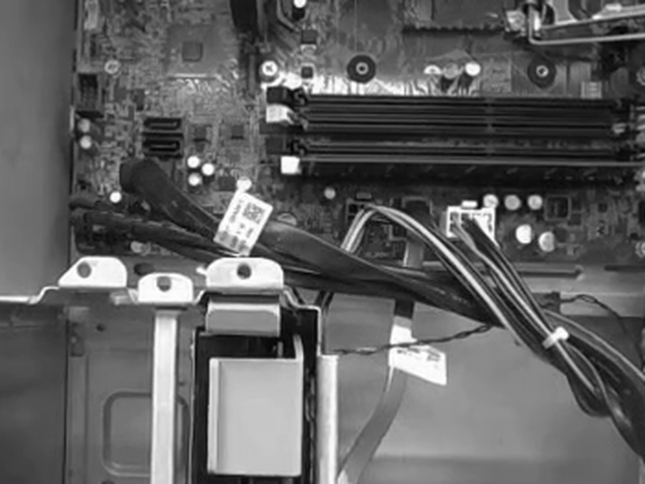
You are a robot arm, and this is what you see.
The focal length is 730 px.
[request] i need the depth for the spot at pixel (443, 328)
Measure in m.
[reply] The camera is separated from the spot at pixel (443, 328) by 0.272 m.
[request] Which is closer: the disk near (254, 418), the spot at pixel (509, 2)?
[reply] In the comparison between the disk near (254, 418) and the spot at pixel (509, 2), the closer to the camera is the disk near (254, 418).
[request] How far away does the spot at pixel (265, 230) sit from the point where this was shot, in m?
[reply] The z-distance from the camera to the spot at pixel (265, 230) is 0.236 m.
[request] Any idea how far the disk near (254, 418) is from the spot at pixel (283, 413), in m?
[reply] Taking depth into account, the disk near (254, 418) and the spot at pixel (283, 413) are 0.007 m apart.
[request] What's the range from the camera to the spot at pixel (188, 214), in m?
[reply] The camera is separated from the spot at pixel (188, 214) by 0.241 m.
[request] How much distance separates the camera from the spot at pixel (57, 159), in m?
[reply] The camera sees the spot at pixel (57, 159) at a depth of 0.275 m.
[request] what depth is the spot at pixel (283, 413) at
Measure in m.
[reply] The spot at pixel (283, 413) lies at roughly 0.160 m from the camera.
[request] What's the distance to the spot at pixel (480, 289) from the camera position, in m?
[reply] The depth of the spot at pixel (480, 289) is 0.254 m.
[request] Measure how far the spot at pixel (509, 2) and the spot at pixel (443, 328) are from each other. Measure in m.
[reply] The Euclidean distance from the spot at pixel (509, 2) to the spot at pixel (443, 328) measures 0.144 m.
